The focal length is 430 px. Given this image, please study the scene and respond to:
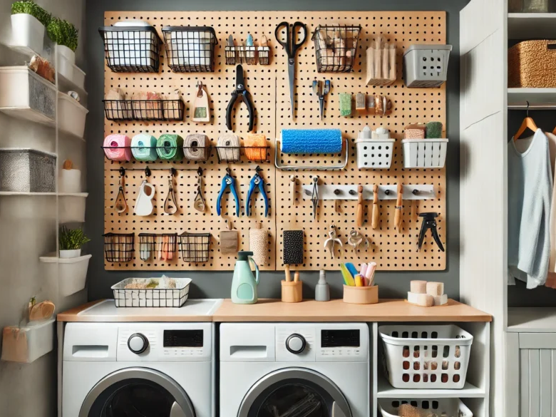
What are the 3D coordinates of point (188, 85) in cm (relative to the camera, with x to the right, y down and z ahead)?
(-51, -70, 243)

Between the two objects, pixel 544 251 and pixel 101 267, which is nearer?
pixel 544 251

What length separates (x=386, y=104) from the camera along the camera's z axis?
2431 mm

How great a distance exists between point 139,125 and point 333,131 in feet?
3.60

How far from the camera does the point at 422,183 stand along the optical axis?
8.02ft

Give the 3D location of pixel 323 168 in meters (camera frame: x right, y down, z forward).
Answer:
(0.26, -0.22, 2.41)

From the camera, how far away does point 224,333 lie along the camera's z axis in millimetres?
1956

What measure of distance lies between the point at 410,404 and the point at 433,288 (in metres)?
0.58

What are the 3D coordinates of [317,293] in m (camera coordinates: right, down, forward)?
(0.21, 0.46, 2.32)

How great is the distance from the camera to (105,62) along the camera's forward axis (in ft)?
7.97

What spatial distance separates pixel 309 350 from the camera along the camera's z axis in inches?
77.1

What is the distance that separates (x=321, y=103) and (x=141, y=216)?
1198mm

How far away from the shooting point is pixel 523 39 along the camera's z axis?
2.42 m

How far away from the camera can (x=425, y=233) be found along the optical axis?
7.85ft

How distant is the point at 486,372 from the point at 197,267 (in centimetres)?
154

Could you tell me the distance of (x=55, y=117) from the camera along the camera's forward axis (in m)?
2.01

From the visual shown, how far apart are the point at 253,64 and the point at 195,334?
1.49 m

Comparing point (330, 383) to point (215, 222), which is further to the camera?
point (215, 222)

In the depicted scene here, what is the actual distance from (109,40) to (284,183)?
1219 millimetres

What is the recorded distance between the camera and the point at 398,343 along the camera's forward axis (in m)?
1.98

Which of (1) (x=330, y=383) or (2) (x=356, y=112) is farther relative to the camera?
(2) (x=356, y=112)
